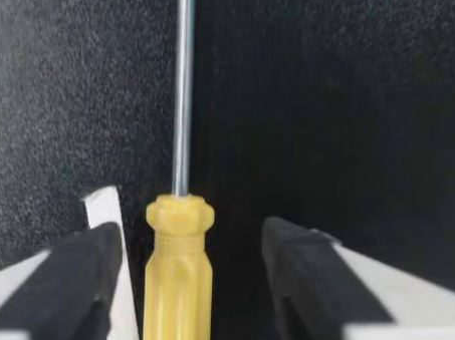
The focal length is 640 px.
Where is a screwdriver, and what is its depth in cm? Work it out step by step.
Position in the image: (179, 275)
Edge pixels: (146, 215), (213, 217)
Apparent span = √((213 − 146)² + (217 − 215)²) = 67 px
Real span ≈ 1.6 cm
Distance from the camera = focal length × real span ÷ apparent span = 640 × 1.6 ÷ 67 = 15.3 cm
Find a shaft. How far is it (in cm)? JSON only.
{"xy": [183, 13], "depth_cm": 16.5}
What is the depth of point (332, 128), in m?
0.17
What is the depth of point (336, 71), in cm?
17.0
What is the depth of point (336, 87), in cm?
17.1
